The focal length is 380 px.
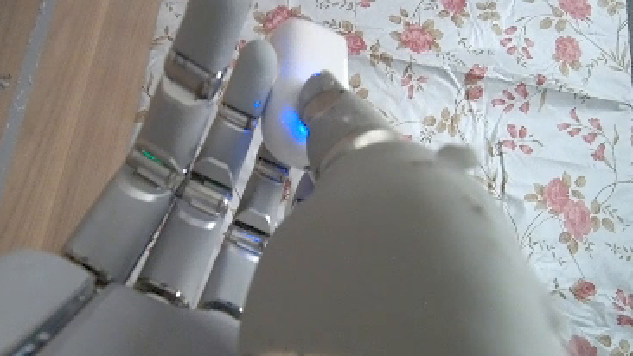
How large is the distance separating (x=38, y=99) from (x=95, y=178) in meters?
0.15

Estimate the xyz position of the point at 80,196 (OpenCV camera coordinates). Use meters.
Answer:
(-0.279, 0.019, 0.416)

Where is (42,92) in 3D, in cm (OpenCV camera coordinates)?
(-24.8, -7.2, 32.2)

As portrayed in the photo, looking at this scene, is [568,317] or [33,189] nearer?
[33,189]

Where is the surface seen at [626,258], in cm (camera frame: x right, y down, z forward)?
(49.5, 12.7, 70.8)

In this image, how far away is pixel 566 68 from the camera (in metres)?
0.78

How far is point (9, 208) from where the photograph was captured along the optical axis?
0.938 ft

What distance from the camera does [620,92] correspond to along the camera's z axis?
789mm

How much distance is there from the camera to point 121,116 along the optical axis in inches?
20.56

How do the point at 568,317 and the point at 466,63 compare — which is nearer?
the point at 568,317

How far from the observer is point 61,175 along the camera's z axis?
1.206 ft

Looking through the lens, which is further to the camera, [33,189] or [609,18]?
[609,18]

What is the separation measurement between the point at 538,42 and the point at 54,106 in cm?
79.0

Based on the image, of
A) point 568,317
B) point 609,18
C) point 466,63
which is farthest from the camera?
point 609,18

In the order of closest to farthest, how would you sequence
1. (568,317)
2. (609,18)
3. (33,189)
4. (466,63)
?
(33,189)
(568,317)
(466,63)
(609,18)

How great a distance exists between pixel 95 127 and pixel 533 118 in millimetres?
708

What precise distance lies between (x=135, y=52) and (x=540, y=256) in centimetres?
69.5

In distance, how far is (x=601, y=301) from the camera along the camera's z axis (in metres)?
0.68

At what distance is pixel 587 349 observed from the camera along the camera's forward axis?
650mm

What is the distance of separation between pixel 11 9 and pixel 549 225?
763mm

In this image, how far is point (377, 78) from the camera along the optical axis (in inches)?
27.71

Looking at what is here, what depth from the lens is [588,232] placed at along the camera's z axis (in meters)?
0.71

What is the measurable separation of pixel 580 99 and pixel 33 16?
83.2cm
